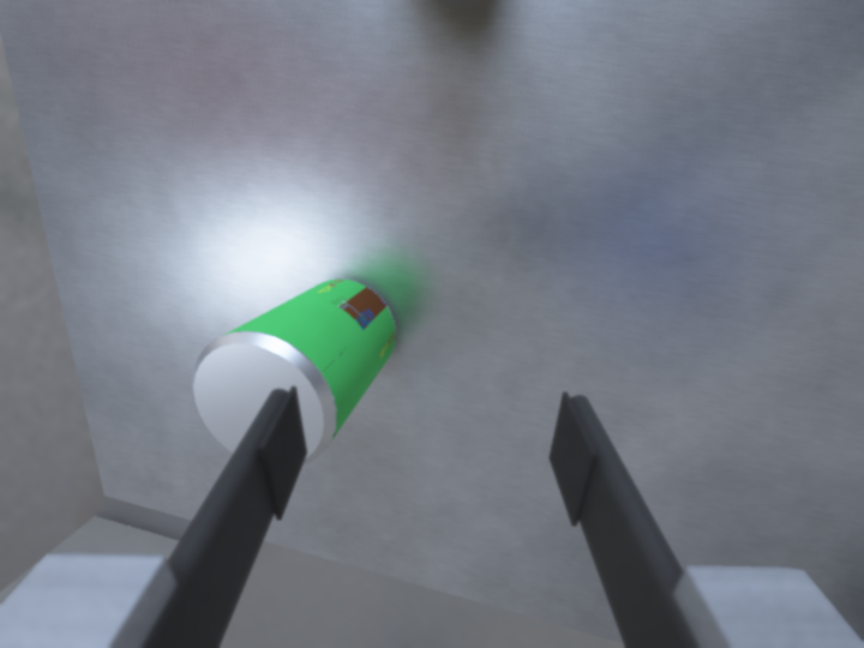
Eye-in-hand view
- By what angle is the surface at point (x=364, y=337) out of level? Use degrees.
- ~90 degrees
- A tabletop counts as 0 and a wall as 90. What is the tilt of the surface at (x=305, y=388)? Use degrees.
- ~1 degree
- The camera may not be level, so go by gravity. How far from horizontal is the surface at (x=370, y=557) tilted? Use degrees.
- ~0 degrees
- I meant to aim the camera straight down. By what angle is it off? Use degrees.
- ~23 degrees
